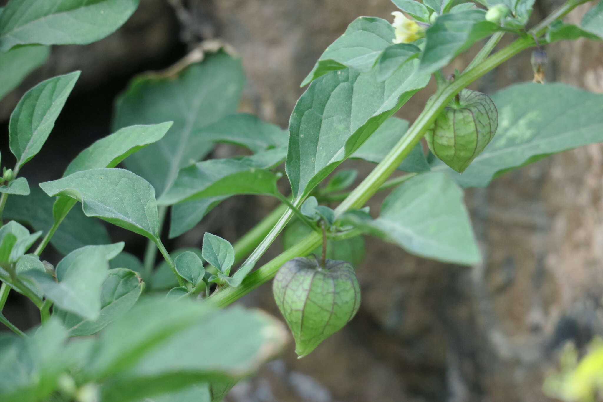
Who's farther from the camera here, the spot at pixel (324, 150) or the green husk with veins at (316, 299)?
The spot at pixel (324, 150)

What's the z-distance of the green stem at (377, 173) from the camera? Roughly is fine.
21 centimetres

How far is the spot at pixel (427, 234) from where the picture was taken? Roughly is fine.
17 centimetres

